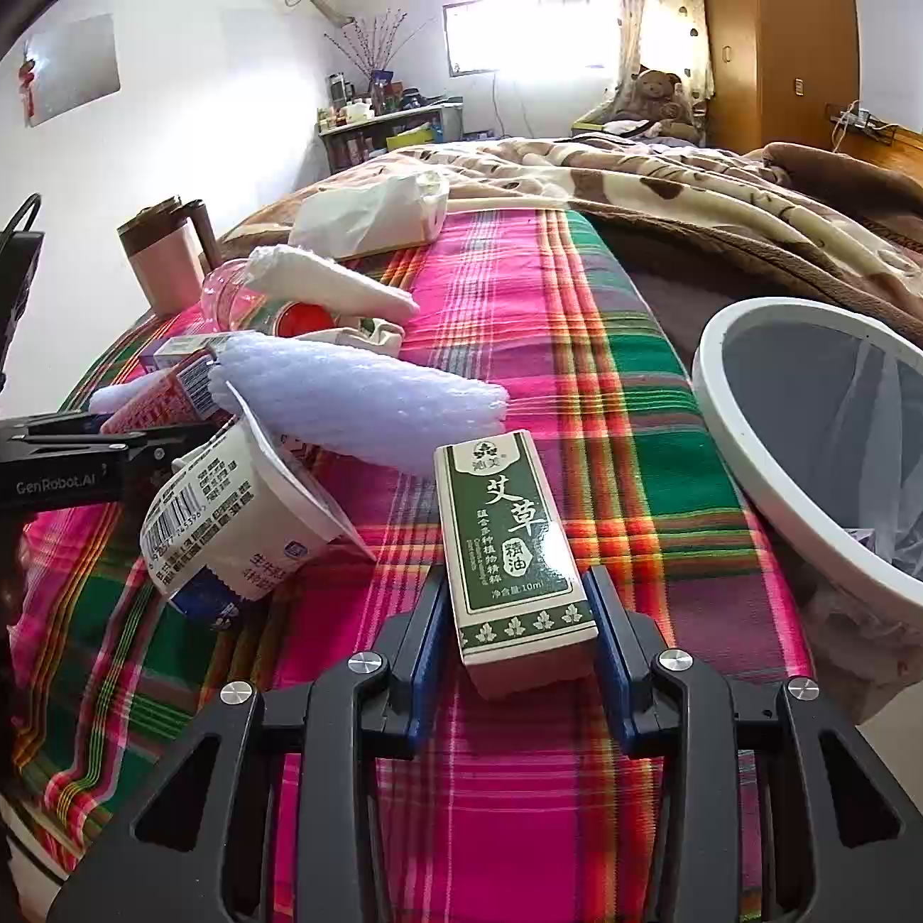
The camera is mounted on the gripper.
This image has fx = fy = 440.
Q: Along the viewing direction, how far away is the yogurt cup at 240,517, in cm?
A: 10.4 cm.
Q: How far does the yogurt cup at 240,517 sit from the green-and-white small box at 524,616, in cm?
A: 8.1 cm.
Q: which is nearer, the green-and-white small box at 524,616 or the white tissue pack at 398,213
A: The green-and-white small box.
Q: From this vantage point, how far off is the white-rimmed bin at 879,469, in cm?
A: 25.8 cm.
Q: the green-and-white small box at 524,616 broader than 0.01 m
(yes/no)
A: Yes.
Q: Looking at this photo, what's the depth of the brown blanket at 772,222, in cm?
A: 48.3 cm.
